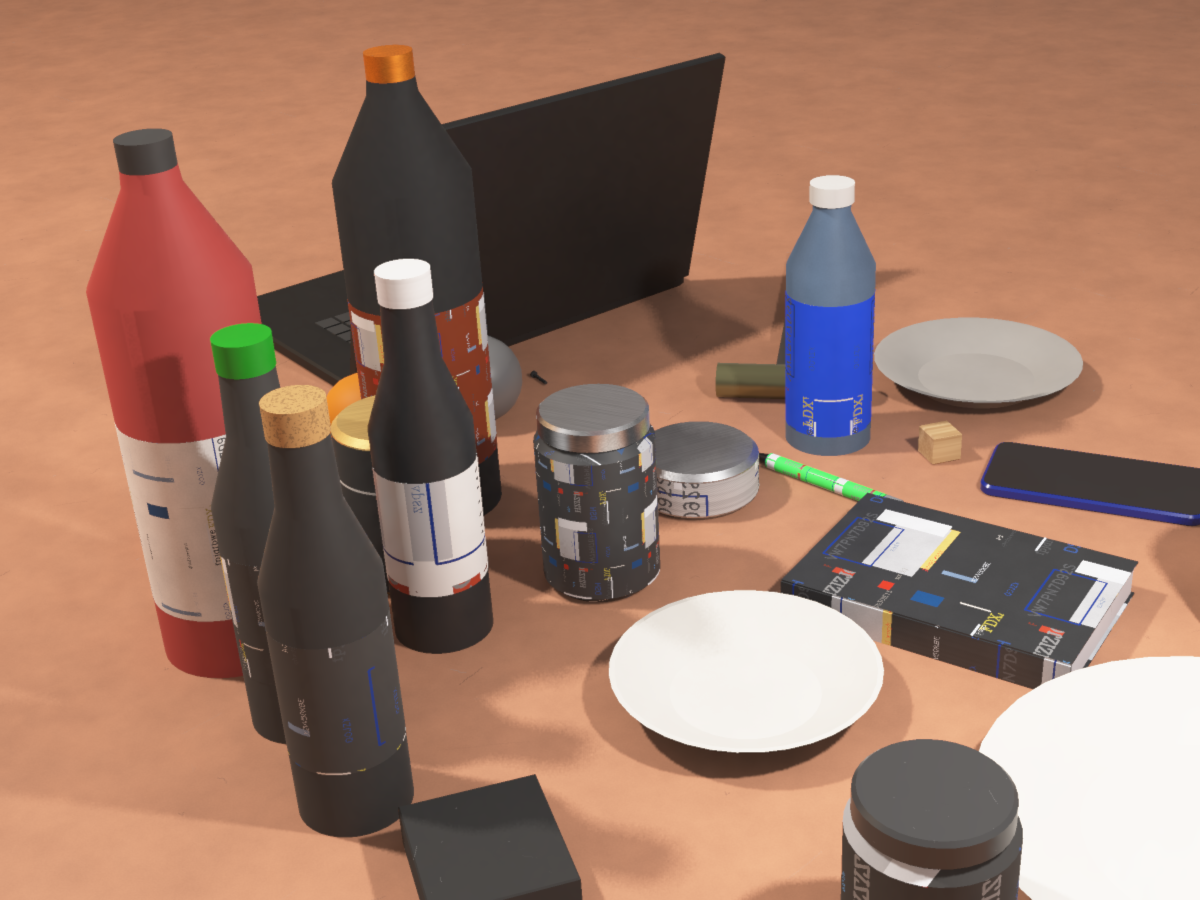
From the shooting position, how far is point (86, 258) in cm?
156.2

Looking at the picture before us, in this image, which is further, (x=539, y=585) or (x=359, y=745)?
(x=539, y=585)

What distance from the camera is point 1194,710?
82.7cm

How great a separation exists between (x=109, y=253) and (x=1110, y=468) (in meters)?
0.661

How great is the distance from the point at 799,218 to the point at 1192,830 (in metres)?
0.905

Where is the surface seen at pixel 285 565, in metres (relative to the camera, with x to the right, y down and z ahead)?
(-0.145, 0.053, 0.725)

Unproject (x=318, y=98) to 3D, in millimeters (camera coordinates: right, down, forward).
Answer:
(-369, -461, 2058)

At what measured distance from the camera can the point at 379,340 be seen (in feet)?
3.269

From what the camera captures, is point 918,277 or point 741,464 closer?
point 741,464

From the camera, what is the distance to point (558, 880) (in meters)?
0.720

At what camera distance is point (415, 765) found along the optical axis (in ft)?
2.746

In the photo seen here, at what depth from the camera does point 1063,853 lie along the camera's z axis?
0.741 m

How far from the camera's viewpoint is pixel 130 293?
2.656ft

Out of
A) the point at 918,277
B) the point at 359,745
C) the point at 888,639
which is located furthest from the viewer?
the point at 918,277

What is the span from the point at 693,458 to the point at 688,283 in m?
0.401

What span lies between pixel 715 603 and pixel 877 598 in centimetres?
9.4

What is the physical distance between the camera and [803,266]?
1.064 metres

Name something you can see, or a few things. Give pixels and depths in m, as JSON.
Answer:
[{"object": "pen", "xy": [817, 477], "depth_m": 1.074}, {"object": "bottle", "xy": [329, 632], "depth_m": 0.732}]
